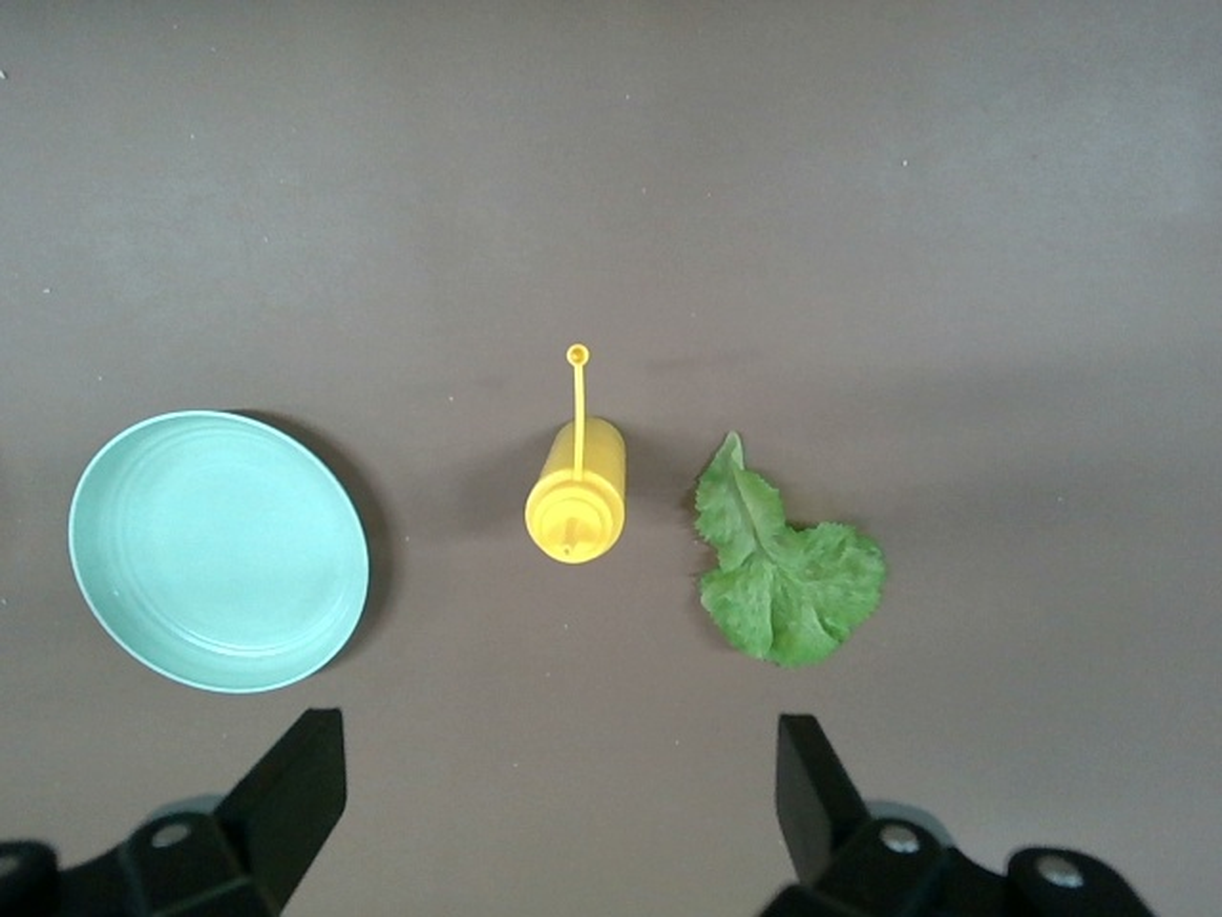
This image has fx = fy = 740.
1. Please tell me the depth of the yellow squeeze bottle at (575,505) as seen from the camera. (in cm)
34.0 cm
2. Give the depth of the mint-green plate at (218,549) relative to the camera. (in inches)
19.8 in
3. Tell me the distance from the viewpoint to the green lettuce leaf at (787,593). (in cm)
50.0 cm
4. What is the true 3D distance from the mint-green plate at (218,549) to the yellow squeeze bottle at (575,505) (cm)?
30.4 cm
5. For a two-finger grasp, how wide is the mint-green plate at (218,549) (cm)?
19.7 cm
